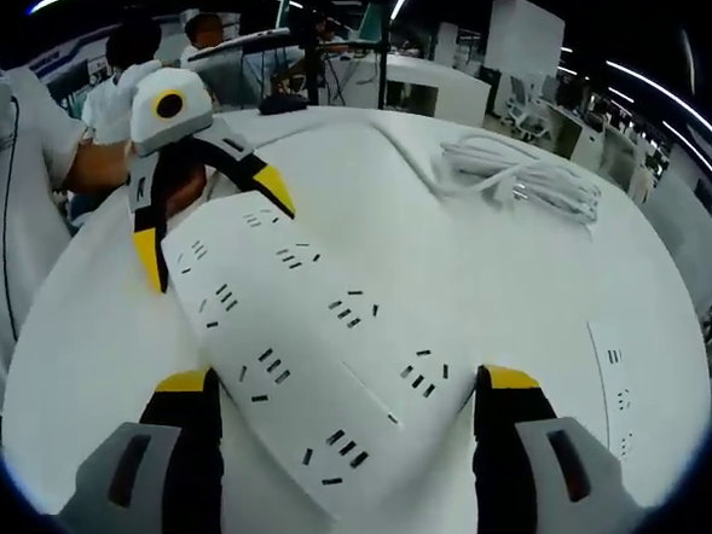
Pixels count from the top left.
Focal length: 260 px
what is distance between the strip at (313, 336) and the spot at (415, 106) 88.1 in.
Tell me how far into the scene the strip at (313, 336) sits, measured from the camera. 4.3 in.
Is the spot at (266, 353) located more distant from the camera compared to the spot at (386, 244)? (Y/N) N.
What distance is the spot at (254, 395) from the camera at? 3.6 in.
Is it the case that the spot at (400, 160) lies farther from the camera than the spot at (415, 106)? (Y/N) N.
